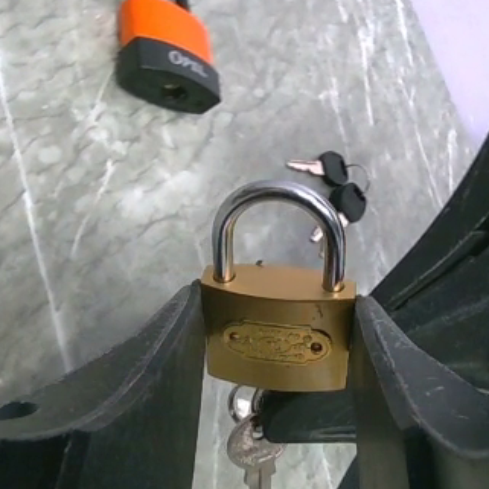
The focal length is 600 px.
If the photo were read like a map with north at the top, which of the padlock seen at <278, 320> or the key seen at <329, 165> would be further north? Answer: the key
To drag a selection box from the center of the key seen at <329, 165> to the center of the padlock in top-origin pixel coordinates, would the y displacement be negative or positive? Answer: positive
